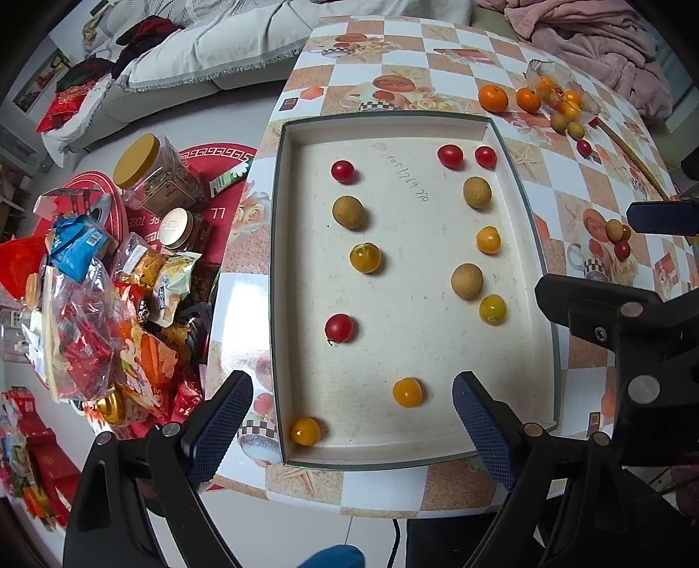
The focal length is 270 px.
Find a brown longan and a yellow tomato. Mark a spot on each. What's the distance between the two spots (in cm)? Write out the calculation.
Brown longan: pixel (347, 212), depth ≈ 19.8 cm
Yellow tomato: pixel (365, 258), depth ≈ 19.2 cm
Difference across the image ≈ 3.9 cm
Depth difference = 19.8 - 19.2 = 0.6 cm
Total distance = √(difference across the image² + depth difference²) = √(3.9² + 0.6²) = 3.9 cm
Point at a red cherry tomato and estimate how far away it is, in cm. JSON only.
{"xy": [342, 171], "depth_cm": 21.4}
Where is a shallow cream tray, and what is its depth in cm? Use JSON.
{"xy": [411, 315], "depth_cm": 20.1}
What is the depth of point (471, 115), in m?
0.200
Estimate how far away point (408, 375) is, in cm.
19.3
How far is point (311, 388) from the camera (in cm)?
19.7
